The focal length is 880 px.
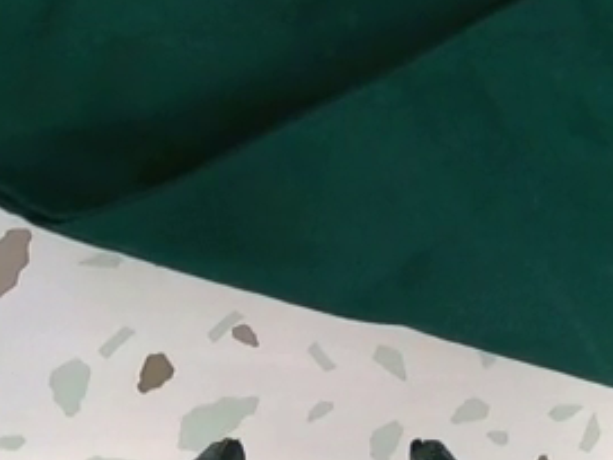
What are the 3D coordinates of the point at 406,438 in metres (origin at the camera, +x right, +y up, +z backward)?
(0.030, -0.063, -0.260)

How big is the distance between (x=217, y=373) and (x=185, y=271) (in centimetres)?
3.2

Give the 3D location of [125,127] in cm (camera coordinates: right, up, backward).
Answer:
(-4.0, 2.3, -20.3)

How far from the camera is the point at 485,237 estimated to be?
23.5cm

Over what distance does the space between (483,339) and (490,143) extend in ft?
0.195

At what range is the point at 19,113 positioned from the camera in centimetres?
19.8

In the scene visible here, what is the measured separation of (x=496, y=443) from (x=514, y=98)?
0.365 ft

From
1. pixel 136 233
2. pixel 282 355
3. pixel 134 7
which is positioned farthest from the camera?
pixel 282 355

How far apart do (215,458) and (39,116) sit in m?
0.100

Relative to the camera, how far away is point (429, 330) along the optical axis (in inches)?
9.63

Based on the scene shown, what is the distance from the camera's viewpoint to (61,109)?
199mm

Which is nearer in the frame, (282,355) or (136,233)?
(136,233)

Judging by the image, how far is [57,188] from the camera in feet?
0.674

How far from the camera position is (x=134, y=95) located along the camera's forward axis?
0.201 metres

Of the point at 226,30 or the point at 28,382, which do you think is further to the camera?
the point at 28,382

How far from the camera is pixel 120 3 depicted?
0.193m

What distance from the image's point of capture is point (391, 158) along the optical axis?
22.0 centimetres

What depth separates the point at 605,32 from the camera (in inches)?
8.56

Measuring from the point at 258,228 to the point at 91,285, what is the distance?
4.3 centimetres

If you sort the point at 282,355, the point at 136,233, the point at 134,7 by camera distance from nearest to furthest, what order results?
the point at 134,7, the point at 136,233, the point at 282,355

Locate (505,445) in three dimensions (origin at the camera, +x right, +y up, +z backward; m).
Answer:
(0.063, -0.068, -0.270)

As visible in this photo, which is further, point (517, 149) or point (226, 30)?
point (517, 149)
